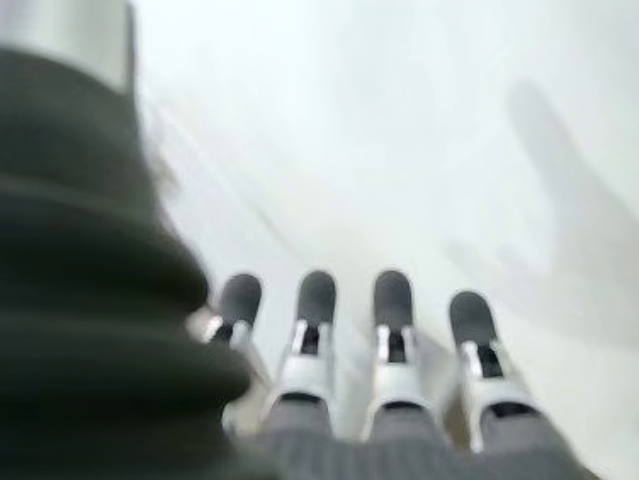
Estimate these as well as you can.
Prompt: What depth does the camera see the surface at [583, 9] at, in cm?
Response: 23.9

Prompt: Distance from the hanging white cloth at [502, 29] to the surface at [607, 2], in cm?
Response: 4.6

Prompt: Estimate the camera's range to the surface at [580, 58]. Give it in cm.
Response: 24.9

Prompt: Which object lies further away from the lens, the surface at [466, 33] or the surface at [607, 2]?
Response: surface at [466, 33]

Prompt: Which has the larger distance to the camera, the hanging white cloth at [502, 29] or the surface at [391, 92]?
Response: surface at [391, 92]

